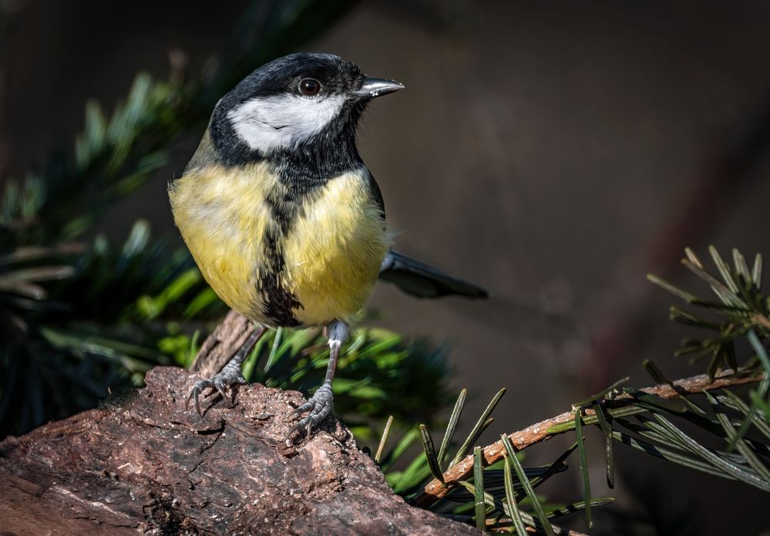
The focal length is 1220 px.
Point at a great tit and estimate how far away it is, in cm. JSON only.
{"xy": [292, 210], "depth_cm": 28.7}
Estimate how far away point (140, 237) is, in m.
0.300
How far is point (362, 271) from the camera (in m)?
0.296
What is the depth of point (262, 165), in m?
0.295
